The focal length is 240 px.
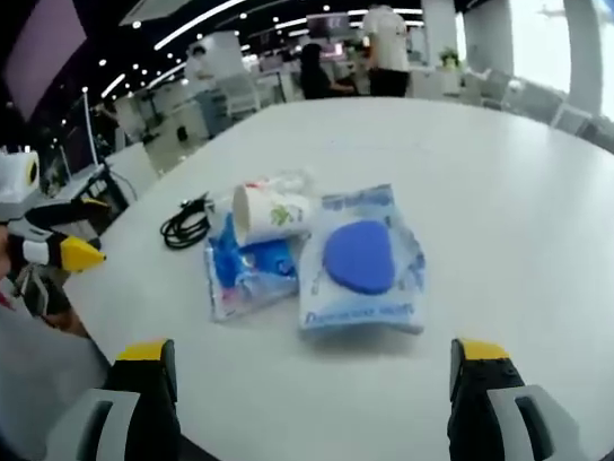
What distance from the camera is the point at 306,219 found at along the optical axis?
28.1 centimetres

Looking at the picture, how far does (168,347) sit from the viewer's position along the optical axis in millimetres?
88

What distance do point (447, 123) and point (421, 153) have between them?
0.894 feet

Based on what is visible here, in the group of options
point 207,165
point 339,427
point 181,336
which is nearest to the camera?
point 339,427

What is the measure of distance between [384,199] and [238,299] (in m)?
0.219

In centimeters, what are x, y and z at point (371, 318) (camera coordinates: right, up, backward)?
(5.0, -6.7, -17.0)

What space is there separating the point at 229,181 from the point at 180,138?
15.617ft

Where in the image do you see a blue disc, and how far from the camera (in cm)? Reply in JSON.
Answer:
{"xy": [362, 260], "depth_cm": 23.9}

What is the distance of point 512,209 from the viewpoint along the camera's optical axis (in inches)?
10.51

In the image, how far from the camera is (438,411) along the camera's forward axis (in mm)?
125

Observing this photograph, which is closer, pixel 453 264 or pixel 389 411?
pixel 389 411

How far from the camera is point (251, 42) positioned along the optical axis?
8.811ft

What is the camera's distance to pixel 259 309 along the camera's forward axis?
0.237 meters

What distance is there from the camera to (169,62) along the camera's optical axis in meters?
3.584

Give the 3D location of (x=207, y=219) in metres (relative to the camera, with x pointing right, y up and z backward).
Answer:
(-0.160, 0.018, -0.359)

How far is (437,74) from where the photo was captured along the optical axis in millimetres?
2124

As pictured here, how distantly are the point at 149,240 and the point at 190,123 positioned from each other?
15.569ft

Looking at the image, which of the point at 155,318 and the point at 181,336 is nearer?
the point at 181,336
